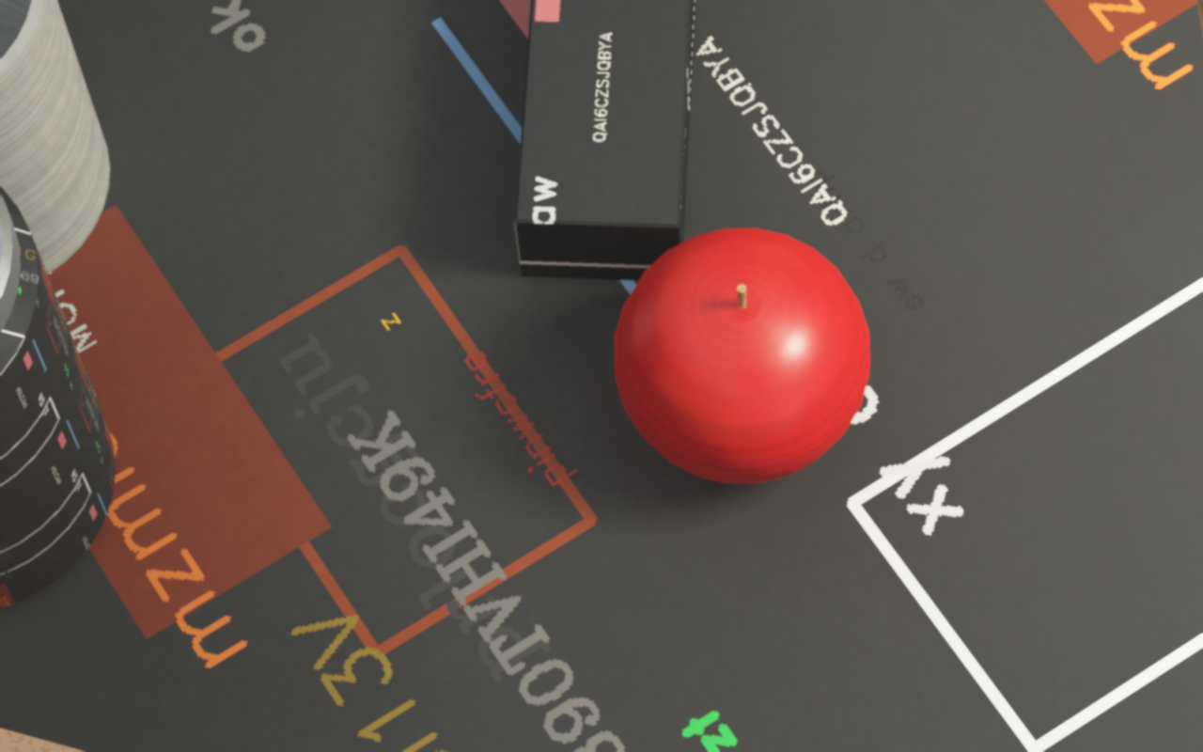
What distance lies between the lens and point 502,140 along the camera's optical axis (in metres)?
1.080

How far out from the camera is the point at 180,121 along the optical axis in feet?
3.564

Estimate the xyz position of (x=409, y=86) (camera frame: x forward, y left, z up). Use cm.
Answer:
(108.8, 5.7, 8.6)

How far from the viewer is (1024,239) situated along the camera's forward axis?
106.0 cm

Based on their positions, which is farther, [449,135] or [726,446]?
[449,135]

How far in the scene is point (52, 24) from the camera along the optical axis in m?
0.990

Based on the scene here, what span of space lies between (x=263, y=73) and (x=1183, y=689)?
327mm

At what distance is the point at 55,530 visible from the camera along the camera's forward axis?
3.273 ft

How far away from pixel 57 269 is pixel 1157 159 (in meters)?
0.323

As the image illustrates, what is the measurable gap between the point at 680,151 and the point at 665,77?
0.024 metres

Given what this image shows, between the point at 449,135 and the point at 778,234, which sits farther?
the point at 449,135

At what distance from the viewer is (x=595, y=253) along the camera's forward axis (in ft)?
3.423

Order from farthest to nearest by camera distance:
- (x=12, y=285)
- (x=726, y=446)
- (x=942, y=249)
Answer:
1. (x=942, y=249)
2. (x=726, y=446)
3. (x=12, y=285)

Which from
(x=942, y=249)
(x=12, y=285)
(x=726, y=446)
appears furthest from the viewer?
(x=942, y=249)

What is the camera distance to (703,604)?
1.017m

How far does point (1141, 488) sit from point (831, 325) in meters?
0.108

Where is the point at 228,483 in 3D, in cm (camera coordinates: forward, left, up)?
(103.7, 10.6, -3.1)

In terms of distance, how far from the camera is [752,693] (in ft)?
3.300

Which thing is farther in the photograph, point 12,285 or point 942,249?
point 942,249

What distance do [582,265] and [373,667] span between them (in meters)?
0.132

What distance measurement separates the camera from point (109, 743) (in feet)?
3.302

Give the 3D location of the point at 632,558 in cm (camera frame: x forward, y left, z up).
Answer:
(102.3, -0.9, -5.1)

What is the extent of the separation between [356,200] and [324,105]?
0.034m
